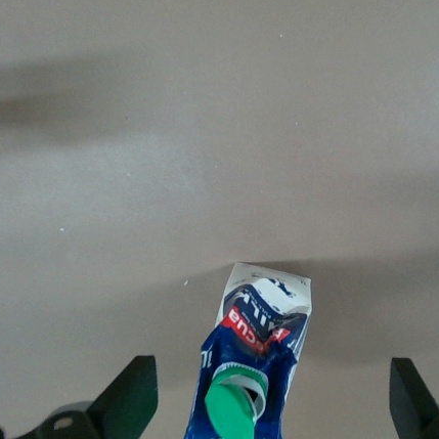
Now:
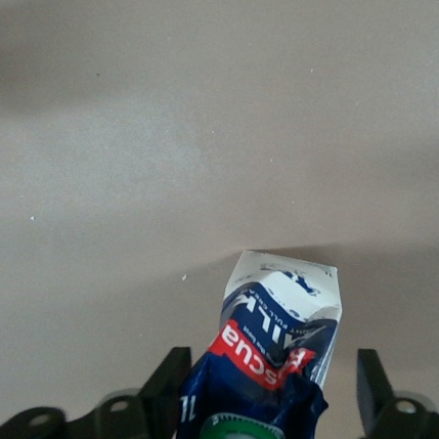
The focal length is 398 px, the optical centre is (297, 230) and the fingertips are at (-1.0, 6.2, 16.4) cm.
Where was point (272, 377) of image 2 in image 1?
[261, 346]
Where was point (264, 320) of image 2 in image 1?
[255, 310]
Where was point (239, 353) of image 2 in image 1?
[239, 328]
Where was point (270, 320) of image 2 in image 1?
[259, 311]
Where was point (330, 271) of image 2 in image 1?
[304, 281]
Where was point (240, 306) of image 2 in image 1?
[239, 299]
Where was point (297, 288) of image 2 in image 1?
[278, 291]
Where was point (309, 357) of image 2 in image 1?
[286, 333]
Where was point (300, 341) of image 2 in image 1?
[280, 325]
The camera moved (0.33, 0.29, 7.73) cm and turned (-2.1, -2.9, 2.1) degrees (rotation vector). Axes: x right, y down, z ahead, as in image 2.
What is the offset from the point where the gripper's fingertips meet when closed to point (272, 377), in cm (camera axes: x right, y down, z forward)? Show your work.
In image 1: (261, 346)
Lens distortion: small
Corrected for the turn = (261, 346) rotated by (2.1, 2.9, -2.1) degrees = (285, 331)
Shift in y = 331 - 377 = -46 px
Pixels from centre = 331 - 230 = 101 px
Depth = (focal length * move down - pixels from centre * move ahead) / shift = (398 * 0.29 - 101 * 7.73) / (-46) = (115.42 - 780.73) / (-46) = -665.31 / (-46) = 14.5 cm
Right of the camera = (x - centre x) * depth / focal length = (272 - 297) * 14.5 / 398 = -0.9 cm
Down from the camera = (y - centre y) * depth / focal length = (377 - 230) * 14.5 / 398 = 5.4 cm
From the fingertips = (right, down, depth) - fingertips = (-0.9, 5.4, 14.5) - (-1.0, 6.2, 16.4) = (0.1, -0.8, -1.9) cm
If I closed now, would that point be between the fingertips? maybe
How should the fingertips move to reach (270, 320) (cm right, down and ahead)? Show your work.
In image 1: (259, 311)
Lens distortion: small
Corrected for the turn = (259, 311) rotated by (2.1, 2.9, -2.1) degrees = (282, 297)
Shift in y = 297 - 320 = -23 px
Pixels from centre = 297 - 230 = 67 px
Depth = (focal length * move down - pixels from centre * move ahead) / shift = (398 * 0.29 - 67 * 7.73) / (-23) = (115.42 - 517.91) / (-23) = -402.49 / (-23) = 17.5 cm
Right of the camera = (x - centre x) * depth / focal length = (270 - 297) * 17.5 / 398 = -1.2 cm
Down from the camera = (y - centre y) * depth / focal length = (320 - 230) * 17.5 / 398 = 4.0 cm
From the fingertips = (right, down, depth) - fingertips = (-1.2, 4.0, 17.5) - (-1.0, 6.2, 16.4) = (-0.2, -2.2, 1.1) cm
If I closed now, would that point be between the fingertips? no
